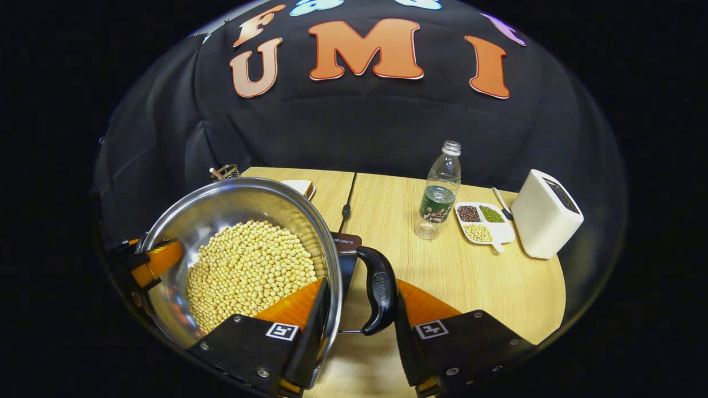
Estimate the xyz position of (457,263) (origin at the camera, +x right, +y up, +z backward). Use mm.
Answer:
(205, -143, -294)

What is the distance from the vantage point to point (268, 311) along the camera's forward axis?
78 millimetres

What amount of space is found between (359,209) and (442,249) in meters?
0.231

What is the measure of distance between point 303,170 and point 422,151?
457mm

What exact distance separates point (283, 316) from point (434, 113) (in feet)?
2.078

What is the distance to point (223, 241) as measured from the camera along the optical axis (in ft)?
0.669

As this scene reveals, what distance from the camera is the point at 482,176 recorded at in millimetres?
567

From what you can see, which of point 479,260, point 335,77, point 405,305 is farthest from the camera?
point 335,77

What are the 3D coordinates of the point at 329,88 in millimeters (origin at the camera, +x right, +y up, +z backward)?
(-79, 405, -475)

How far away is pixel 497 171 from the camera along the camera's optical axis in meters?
0.533

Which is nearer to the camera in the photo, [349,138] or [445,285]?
[445,285]

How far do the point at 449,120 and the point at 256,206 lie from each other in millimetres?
596

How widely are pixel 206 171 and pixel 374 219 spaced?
2.523ft

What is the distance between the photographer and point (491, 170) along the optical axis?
0.538m

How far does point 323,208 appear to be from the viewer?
46.9 centimetres

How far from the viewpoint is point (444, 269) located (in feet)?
0.939

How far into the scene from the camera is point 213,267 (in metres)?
0.170

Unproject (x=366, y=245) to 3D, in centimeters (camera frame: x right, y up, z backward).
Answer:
(2.5, -10.7, -35.9)

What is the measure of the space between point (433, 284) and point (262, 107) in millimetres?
817

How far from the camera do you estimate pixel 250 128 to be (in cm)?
63.3

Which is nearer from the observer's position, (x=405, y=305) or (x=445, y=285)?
(x=405, y=305)

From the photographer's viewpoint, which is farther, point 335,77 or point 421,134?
point 421,134

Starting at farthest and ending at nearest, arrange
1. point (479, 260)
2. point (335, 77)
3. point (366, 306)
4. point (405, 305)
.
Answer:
1. point (335, 77)
2. point (479, 260)
3. point (366, 306)
4. point (405, 305)
